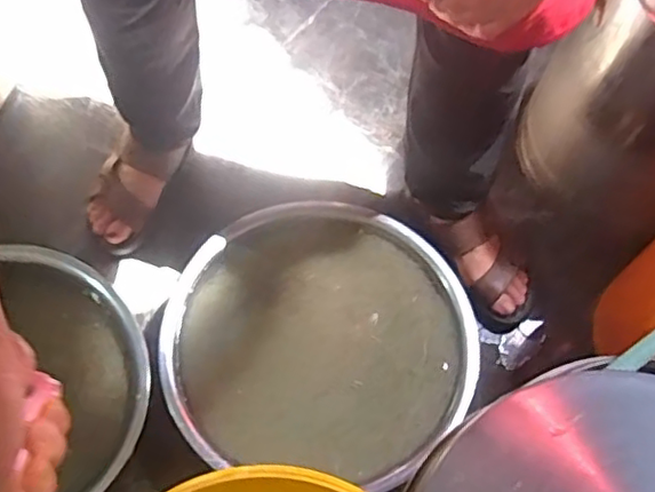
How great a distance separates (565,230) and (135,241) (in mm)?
632

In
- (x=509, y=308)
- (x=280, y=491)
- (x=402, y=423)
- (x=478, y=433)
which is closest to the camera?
(x=478, y=433)

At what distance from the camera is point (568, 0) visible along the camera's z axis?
23.85 inches

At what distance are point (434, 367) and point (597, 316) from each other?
10.83 inches

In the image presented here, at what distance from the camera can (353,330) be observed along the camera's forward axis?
34.02 inches

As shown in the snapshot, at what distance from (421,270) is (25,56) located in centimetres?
99.4

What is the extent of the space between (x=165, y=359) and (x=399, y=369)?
0.288 metres

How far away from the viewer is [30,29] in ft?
4.622

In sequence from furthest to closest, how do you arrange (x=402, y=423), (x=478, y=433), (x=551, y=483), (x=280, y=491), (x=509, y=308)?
1. (x=509, y=308)
2. (x=402, y=423)
3. (x=280, y=491)
4. (x=478, y=433)
5. (x=551, y=483)

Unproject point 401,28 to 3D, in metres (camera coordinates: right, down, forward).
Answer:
(0.111, -0.317, 1.082)

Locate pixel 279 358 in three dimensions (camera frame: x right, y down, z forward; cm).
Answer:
(-6.1, 14.8, 84.8)

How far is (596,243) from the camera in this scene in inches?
39.14

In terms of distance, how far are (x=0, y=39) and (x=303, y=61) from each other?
0.644 m

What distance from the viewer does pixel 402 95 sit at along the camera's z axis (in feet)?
3.523

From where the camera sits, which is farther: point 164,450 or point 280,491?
point 164,450

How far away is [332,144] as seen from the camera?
3.677 ft

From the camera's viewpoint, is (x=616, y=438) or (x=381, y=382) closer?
(x=616, y=438)

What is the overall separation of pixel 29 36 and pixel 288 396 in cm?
99.5

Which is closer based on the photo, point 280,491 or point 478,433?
point 478,433

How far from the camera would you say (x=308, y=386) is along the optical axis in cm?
83.8

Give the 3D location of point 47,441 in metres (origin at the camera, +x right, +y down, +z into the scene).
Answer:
(-0.156, 0.110, 0.362)

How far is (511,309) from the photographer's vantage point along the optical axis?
3.089 ft

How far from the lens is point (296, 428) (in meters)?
0.812
